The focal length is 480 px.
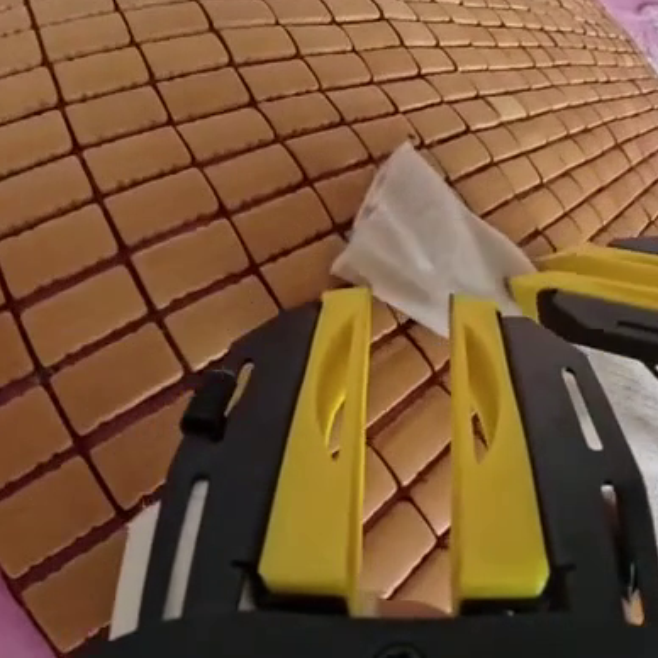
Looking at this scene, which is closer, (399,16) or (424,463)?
(424,463)

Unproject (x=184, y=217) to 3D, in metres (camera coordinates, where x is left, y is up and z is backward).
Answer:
(0.065, 0.048, -0.207)

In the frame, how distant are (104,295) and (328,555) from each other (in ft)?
0.50

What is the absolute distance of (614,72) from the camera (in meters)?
0.53

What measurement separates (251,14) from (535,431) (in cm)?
29.9

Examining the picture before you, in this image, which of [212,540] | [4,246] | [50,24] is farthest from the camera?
[50,24]

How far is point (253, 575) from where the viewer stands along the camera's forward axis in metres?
0.07

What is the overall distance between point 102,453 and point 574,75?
0.57 meters

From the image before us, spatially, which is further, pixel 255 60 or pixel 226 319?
pixel 255 60

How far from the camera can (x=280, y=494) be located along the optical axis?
7.6 cm

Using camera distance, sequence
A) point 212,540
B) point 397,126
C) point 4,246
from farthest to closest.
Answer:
point 397,126 → point 4,246 → point 212,540

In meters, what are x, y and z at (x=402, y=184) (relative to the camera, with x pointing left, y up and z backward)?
(-0.038, 0.077, -0.246)

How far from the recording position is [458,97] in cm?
32.5

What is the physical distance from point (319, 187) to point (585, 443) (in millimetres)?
197

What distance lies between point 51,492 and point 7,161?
0.14 meters

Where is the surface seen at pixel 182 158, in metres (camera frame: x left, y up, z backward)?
(0.072, 0.079, -0.216)

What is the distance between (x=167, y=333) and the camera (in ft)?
0.62

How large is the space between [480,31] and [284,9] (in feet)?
0.71

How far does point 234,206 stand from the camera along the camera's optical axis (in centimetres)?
21.9

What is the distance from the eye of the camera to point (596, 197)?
362 mm

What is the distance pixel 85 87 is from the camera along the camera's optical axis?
206 millimetres

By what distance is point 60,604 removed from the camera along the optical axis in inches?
5.52

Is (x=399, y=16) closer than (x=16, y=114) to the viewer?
No
